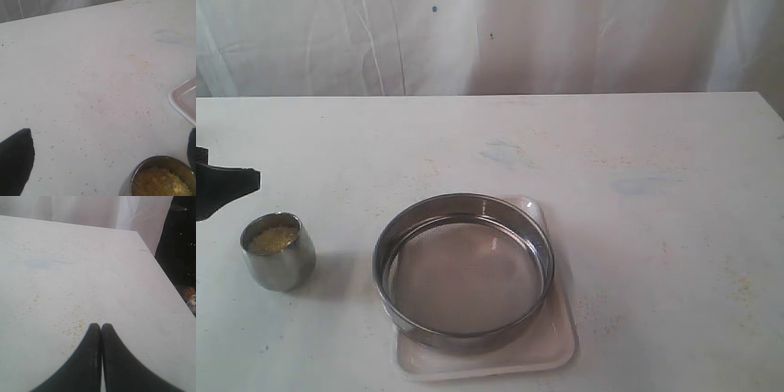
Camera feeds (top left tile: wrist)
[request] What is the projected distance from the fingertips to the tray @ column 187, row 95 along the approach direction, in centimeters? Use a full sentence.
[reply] The approach-axis offset between the TCP and the tray @ column 187, row 95 is 21.7 centimeters.
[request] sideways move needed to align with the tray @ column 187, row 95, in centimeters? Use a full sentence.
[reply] Seen from the wrist camera, the tray @ column 187, row 95 is offset from the fingertips by 13.2 centimeters right.
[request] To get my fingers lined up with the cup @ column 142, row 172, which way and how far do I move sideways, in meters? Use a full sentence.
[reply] The side offset from the fingertips to the cup @ column 142, row 172 works out to 0.030 meters right.
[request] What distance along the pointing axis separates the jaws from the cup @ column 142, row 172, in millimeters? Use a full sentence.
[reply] Counting only the direction the gripper points, the cup @ column 142, row 172 is ahead of the jaw tips by 49 millimeters.
